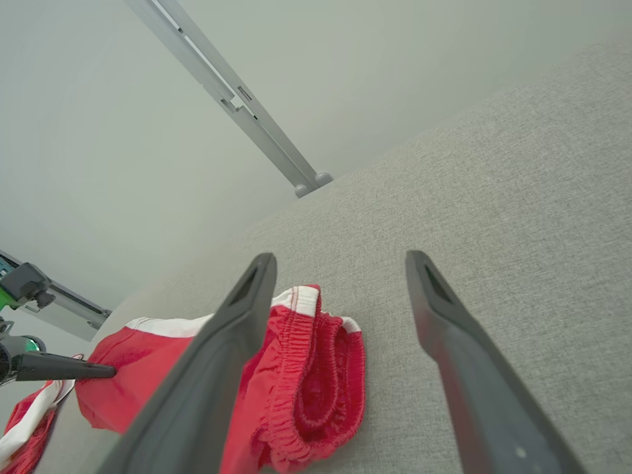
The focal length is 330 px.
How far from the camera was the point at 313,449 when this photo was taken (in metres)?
0.178

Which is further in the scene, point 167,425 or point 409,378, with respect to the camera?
point 409,378

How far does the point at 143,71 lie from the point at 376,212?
64.5cm

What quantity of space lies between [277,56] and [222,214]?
0.458m

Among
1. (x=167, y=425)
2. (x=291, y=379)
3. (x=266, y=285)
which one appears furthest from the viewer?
(x=291, y=379)

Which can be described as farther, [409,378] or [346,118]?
[346,118]

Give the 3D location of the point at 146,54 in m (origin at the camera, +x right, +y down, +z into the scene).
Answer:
(-0.348, -0.376, 0.664)

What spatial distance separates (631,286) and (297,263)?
273 mm

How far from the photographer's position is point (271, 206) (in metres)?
0.902

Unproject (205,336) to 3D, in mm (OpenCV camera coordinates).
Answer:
(-26, 23, 77)

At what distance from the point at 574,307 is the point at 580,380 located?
0.040m

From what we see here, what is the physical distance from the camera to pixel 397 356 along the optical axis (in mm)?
218

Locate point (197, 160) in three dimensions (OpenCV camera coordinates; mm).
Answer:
(-298, -192, 825)

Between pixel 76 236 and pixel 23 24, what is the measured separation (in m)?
0.612

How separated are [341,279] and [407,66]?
53.0cm

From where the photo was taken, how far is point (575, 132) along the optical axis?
0.248 m

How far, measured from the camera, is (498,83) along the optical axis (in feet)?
2.080

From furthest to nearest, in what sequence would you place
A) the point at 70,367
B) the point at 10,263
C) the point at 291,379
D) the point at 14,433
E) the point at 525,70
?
the point at 10,263 > the point at 525,70 > the point at 14,433 > the point at 70,367 > the point at 291,379

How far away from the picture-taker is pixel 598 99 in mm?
256

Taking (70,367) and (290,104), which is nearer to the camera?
(70,367)

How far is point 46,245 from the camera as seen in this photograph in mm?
1081

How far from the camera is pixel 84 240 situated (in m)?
1.051

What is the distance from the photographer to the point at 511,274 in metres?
0.205
